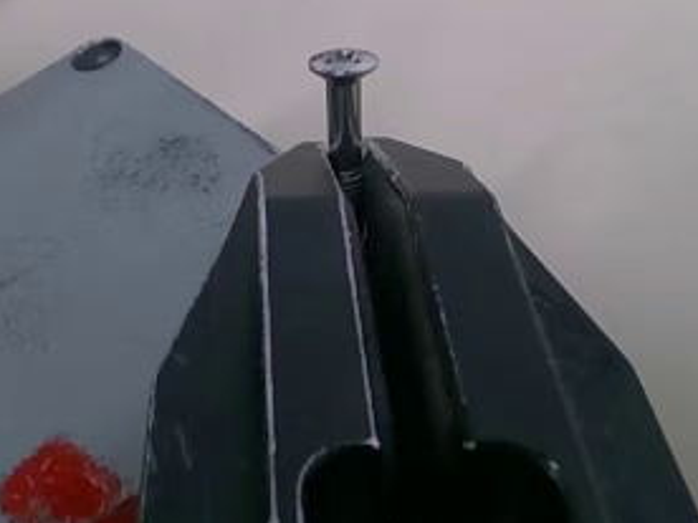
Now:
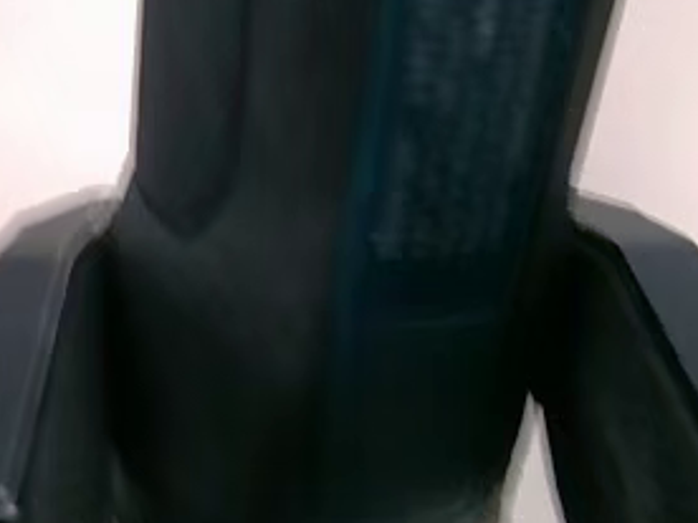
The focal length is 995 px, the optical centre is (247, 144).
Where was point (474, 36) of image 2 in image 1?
moved
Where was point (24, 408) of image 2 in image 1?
on the gripper
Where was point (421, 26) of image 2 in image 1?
moved
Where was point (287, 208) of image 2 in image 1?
moved
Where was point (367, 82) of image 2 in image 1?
moved
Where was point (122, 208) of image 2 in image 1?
on the gripper
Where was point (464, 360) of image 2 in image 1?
on the gripper
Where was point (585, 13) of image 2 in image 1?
on the gripper
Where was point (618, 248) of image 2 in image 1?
on the gripper
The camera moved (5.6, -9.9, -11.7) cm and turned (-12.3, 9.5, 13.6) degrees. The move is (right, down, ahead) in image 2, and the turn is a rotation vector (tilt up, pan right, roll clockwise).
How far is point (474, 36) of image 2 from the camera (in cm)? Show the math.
Match in image 1: it moved, so can't triangulate
Estimated depth ≈ 6.2 cm
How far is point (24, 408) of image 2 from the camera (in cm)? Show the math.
Match in image 1: it moves with the camera, so can't triangulate
Estimated depth ≈ 6.2 cm
